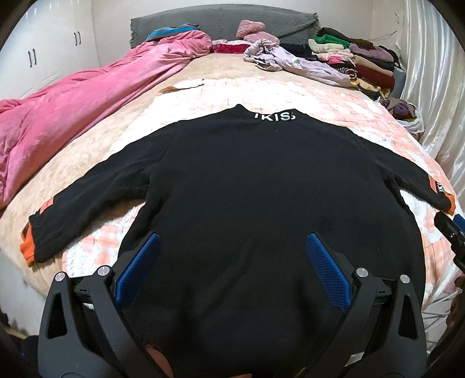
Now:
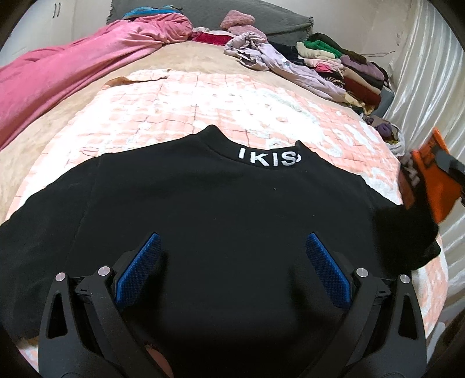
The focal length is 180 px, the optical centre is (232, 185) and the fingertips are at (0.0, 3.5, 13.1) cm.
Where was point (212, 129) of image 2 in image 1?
[239, 106]
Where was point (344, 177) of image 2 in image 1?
[332, 128]
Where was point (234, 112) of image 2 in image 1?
[253, 99]
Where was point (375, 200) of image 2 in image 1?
[362, 142]
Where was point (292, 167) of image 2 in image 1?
[288, 121]
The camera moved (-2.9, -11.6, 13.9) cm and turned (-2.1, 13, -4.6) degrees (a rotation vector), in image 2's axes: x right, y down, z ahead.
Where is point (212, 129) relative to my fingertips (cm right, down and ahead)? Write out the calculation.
In image 1: (239, 106)
Lens distortion: too large to triangulate
Estimated depth ≈ 20.7 cm
Right of the camera ≈ -2.3 cm
Down from the camera ≈ -6.7 cm
From the fingertips = (right, down, depth) - fingertips = (-2.3, -6.7, 20.7) - (0.0, 3.5, 13.1) = (-2.3, -10.2, 7.6) cm
Between the fingers? no
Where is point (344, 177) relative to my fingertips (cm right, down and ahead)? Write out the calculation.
In image 1: (332, 128)
Lens distortion: large, but it has little effect on this depth
Corrected for the turn = (332, 128) rotated by (2.1, -13, 4.6) degrees = (289, 132)
Shift in x = 289 - 344 = -55 px
Pixels from centre = 289 - 232 = 57 px
Depth = (focal length × move right - pixels from centre × move ahead) / shift = (180 × (-2.9) - 57 × 13.9) / (-55) = (-522 - 792.3) / (-55) = -1314.3 / (-55) = 23.9 cm
Right of the camera ≈ 17.5 cm
Down from the camera ≈ -1.2 cm
From the fingertips = (right, down, depth) - fingertips = (17.5, -1.2, 23.9) - (0.0, 3.5, 13.1) = (17.5, -4.7, 10.8) cm
Between the fingers? no
